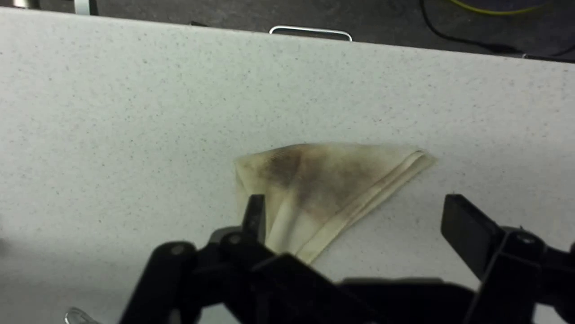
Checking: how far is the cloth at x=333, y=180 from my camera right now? Estimated at 35.1 cm.
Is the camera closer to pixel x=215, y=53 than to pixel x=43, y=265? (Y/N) Y
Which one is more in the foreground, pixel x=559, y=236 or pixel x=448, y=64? That would be pixel x=448, y=64.
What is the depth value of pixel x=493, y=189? Roughly 35.0 cm.
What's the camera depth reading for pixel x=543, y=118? Somewhere near 32.3 cm.
